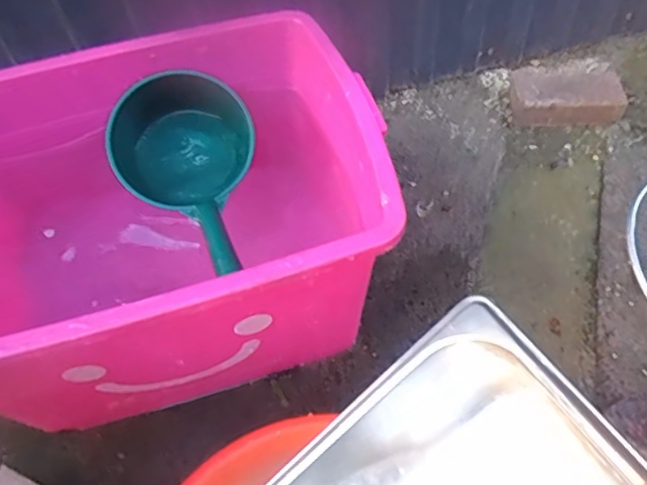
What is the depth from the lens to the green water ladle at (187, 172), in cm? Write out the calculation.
Opposite edges: (217, 79), (217, 276)
Real size across the view ≈ 25.4 cm
Size in the image = 276 - 79 = 197 px
Focal length ≈ 550 px
Depth = focal length * real size / size in the image = 550 * 25.4 / 197 = 70.9 cm
